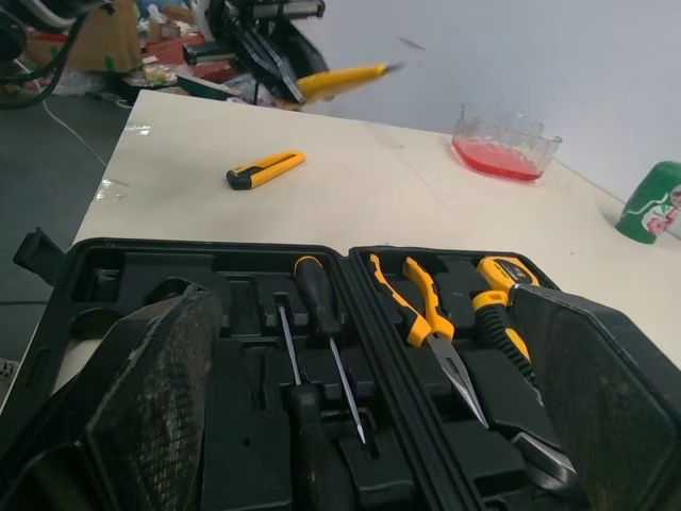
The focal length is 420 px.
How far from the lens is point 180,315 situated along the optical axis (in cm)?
7.5

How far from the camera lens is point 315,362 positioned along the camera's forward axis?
251 mm

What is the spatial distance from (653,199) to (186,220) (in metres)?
0.605

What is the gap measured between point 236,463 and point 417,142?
666mm

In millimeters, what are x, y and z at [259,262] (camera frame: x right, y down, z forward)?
(-62, 5, 324)

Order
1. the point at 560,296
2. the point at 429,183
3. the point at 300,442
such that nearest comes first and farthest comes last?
the point at 560,296, the point at 300,442, the point at 429,183

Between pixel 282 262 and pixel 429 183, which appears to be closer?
pixel 282 262

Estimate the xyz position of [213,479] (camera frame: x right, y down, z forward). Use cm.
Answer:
(-5.5, 9.8, 18.2)

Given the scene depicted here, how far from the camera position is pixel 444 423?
23.6 centimetres

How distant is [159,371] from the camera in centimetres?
6.4

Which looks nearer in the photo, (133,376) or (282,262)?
(133,376)

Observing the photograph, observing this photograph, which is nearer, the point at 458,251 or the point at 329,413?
the point at 329,413

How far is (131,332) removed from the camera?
0.220 ft

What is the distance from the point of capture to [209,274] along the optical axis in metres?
0.297

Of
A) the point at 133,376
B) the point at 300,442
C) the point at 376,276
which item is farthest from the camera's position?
the point at 376,276

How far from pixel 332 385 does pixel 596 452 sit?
0.184 metres

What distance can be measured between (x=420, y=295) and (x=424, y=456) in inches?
5.52

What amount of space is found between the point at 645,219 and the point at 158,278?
632mm

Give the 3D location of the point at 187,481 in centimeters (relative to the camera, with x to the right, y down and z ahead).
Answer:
(-2.6, 3.9, 7.2)

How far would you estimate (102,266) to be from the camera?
290 millimetres

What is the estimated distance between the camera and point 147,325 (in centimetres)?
6.9

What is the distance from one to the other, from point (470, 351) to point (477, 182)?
431 mm

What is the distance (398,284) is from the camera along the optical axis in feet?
1.094
